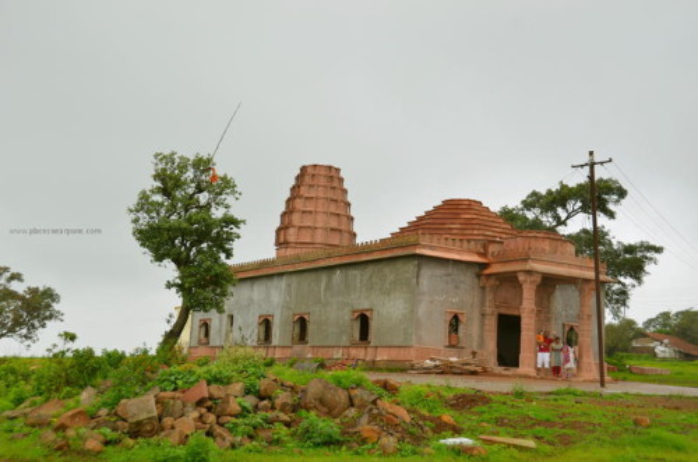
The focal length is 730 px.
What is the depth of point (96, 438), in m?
11.797
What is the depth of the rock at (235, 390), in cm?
1326.6
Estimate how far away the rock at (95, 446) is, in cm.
1148.4
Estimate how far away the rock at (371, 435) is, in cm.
1196.9
